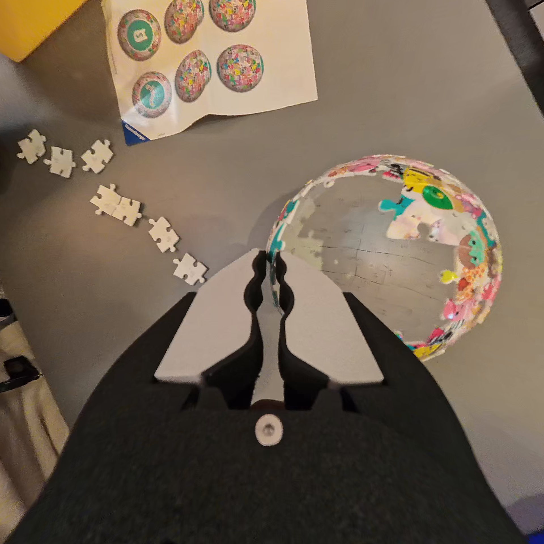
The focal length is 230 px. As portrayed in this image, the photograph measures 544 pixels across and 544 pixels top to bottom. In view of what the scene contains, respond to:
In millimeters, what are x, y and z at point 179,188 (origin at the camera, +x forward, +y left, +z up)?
(242, 98, 89)

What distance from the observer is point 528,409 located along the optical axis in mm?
206

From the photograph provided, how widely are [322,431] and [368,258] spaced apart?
2.78 inches

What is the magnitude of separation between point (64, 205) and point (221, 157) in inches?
7.62

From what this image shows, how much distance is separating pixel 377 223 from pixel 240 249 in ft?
0.53

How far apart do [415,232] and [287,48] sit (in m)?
0.24

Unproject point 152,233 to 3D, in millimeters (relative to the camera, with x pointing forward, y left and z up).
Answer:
(246, 129, 42)

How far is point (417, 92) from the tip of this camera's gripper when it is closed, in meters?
0.21

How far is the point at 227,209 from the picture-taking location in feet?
0.78

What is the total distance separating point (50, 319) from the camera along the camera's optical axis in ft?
0.90

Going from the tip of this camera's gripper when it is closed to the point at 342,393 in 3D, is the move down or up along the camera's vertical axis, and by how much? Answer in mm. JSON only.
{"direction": "down", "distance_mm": 43}

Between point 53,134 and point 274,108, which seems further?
point 53,134

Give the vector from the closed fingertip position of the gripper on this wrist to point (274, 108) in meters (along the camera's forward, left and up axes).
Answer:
(0.081, -0.002, 0.150)

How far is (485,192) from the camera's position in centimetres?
20.2

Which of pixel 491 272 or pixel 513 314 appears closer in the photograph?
pixel 491 272

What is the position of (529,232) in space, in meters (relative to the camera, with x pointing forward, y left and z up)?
(0.199, -0.224, 0.034)

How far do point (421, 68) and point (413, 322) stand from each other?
0.788 feet

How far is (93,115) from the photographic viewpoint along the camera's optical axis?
0.25 metres

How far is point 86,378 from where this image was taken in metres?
0.27

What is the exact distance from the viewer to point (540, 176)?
0.20 meters

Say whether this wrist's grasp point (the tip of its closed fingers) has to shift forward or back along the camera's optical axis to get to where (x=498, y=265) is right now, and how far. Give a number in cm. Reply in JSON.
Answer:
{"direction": "back", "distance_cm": 4.3}

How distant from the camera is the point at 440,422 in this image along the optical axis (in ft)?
0.18

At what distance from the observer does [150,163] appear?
24.5cm

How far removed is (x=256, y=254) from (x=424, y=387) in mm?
86

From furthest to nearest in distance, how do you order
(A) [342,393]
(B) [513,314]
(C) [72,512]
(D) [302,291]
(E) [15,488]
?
(E) [15,488]
(B) [513,314]
(D) [302,291]
(A) [342,393]
(C) [72,512]

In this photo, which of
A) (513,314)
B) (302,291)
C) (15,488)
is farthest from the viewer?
(15,488)

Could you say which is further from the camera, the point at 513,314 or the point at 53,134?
the point at 53,134
